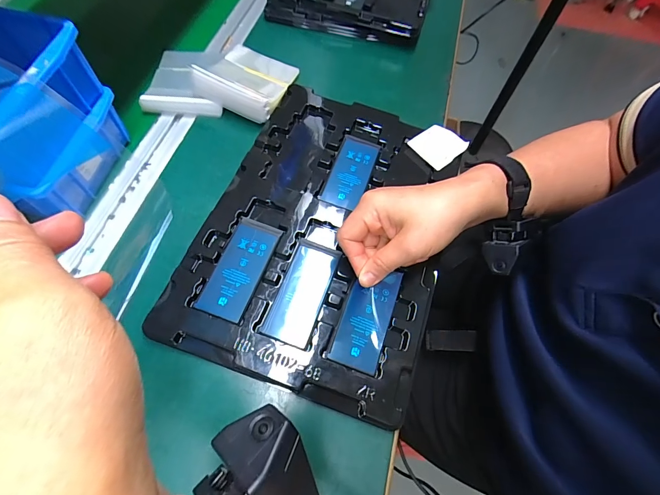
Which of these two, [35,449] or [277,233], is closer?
[35,449]

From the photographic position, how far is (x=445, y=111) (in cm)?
45.4

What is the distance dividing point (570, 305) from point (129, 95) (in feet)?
4.298

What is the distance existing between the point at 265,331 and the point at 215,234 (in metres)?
0.105

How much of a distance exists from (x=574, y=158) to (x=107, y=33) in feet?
3.893

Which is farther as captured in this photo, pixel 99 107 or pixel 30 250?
pixel 99 107

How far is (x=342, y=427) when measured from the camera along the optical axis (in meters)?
0.280

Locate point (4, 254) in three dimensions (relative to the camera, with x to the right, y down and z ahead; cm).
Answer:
(-9.0, 0.2, 9.4)

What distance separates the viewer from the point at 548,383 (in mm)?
239

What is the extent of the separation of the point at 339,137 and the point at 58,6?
986 millimetres

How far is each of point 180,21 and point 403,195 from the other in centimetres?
100.0

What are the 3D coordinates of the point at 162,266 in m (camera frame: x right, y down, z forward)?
(-0.159, 0.018, 0.322)

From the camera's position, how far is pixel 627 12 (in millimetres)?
1800

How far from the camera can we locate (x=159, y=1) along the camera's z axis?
88.3cm

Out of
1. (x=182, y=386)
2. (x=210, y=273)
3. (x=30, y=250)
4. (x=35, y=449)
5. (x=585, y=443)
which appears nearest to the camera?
(x=35, y=449)

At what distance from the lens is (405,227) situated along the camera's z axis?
0.894 feet

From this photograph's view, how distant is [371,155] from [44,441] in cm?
36.7

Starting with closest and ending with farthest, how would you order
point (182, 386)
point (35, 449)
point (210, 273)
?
1. point (35, 449)
2. point (182, 386)
3. point (210, 273)

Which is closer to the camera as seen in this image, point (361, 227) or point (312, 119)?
point (361, 227)

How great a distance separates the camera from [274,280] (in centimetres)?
31.5

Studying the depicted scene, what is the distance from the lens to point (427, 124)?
0.433m

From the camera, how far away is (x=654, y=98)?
11.04 inches

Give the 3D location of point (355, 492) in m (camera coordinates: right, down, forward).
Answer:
(0.020, 0.189, 0.263)
